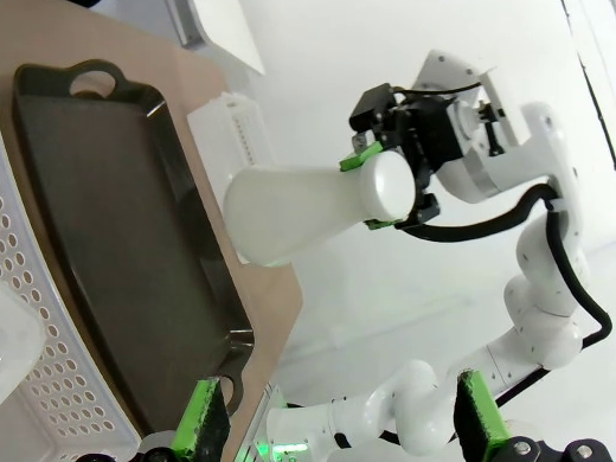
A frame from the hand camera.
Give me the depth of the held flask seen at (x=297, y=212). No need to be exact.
36 centimetres
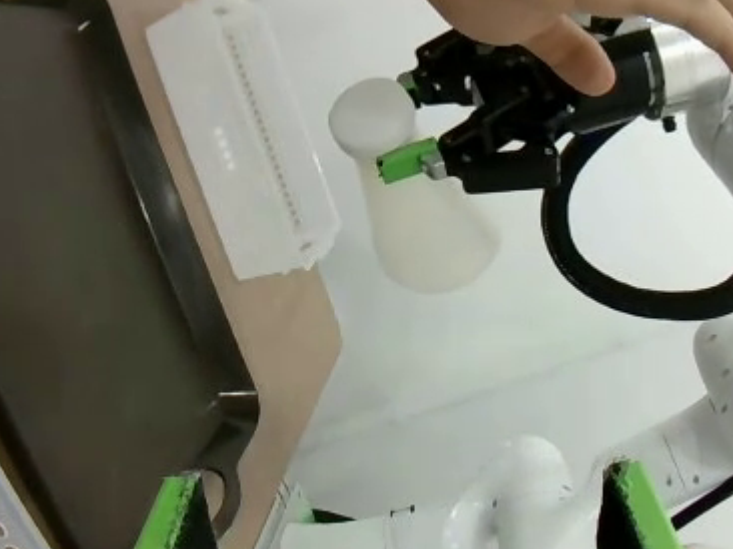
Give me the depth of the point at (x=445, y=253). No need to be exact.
50 centimetres
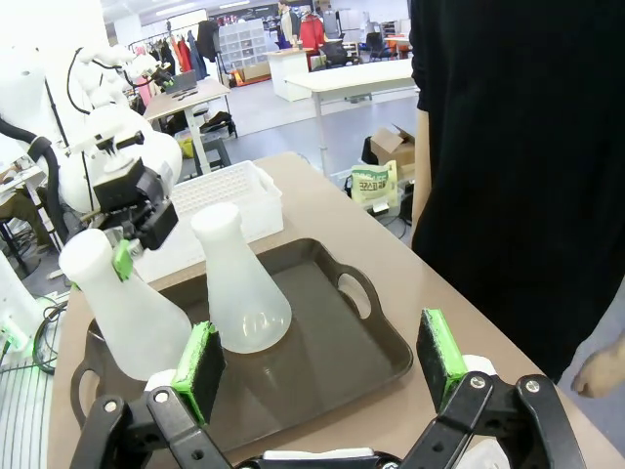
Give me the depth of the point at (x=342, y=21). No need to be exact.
579 centimetres
